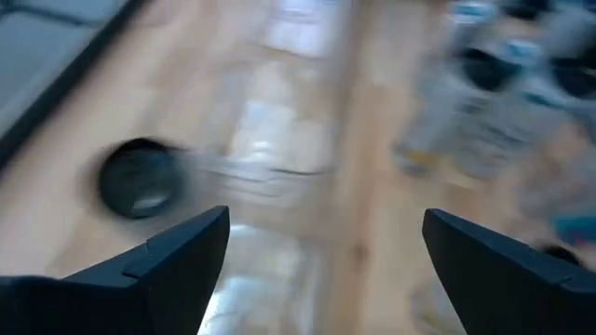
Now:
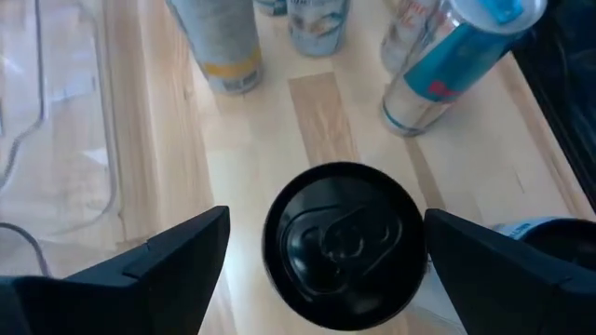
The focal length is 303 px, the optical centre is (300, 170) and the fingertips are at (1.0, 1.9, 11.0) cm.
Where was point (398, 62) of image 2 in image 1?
[531, 207]
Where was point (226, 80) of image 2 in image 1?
[411, 163]
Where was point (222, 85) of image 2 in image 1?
[406, 164]
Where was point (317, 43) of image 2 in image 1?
[477, 168]
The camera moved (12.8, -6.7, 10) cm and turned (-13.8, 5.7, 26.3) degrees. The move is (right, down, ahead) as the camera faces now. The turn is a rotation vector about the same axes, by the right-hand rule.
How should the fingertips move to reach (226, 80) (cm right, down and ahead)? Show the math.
Match in image 1: (411, 163)
Lens distortion: small
Corrected for the turn = (411, 163) rotated by (13.8, -5.7, -26.3) degrees = (352, 48)
Parallax in x = 352 - 226 = 126 px
Pixels from centre = 352 - 300 = 52 px
Depth = (focal length * move right - pixels from centre * move ahead) / parallax = (303 * 12.8 - 52 * 10) / 126 = (3878.4 - 520) / 126 = 3358.4 / 126 = 26.7 cm
Right of the camera = (x - centre x) * depth / focal length = (226 - 300) * 26.7 / 303 = -6.5 cm
Down from the camera = (y - centre y) * depth / focal length = (80 - 170) * 26.7 / 303 = -7.9 cm
From the fingertips = (right, down, depth) - fingertips = (-6.5, -7.9, 26.7) - (1.0, 1.9, 11.0) = (-7.5, -9.8, 15.7) cm
If I closed now, would that point be between the fingertips? no
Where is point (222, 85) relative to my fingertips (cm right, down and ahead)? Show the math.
Match in image 1: (406, 164)
Lens distortion: small
Corrected for the turn = (406, 164) rotated by (13.8, -5.7, -26.3) degrees = (348, 51)
Parallax in x = 348 - 222 = 126 px
Pixels from centre = 348 - 300 = 48 px
Depth = (focal length * move right - pixels from centre * move ahead) / parallax = (303 * 12.8 - 48 * 10) / 126 = (3878.4 - 480) / 126 = 3398.4 / 126 = 27.0 cm
Right of the camera: about -7.1 cm
Down from the camera: about -7.7 cm
From the fingertips = (right, down, depth) - fingertips = (-7.1, -7.7, 27.0) - (1.0, 1.9, 11.0) = (-8.1, -9.6, 16.0) cm
If I closed now, would that point be between the fingertips? no
